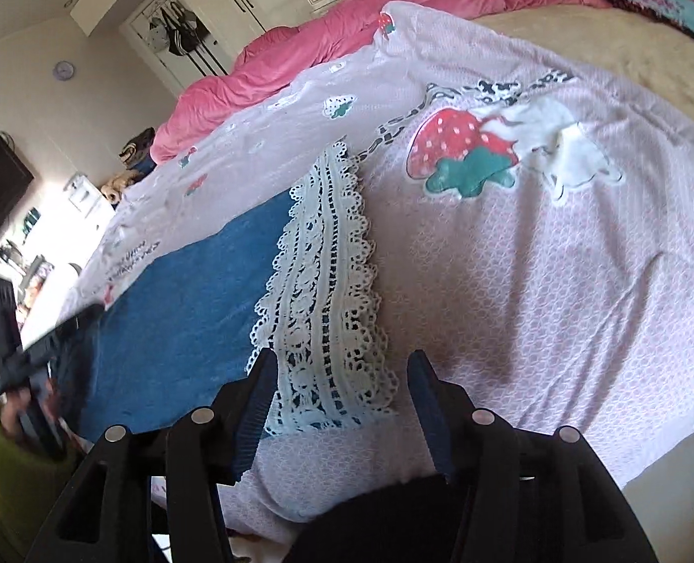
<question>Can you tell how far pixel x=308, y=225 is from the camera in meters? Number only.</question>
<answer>0.196</answer>
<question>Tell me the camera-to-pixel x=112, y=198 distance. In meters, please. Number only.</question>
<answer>1.440</answer>
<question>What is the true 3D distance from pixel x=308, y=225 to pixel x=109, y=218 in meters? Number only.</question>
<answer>1.893</answer>
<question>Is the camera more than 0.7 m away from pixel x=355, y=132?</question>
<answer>Nope</answer>
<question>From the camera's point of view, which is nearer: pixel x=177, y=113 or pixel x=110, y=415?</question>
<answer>pixel x=110, y=415</answer>
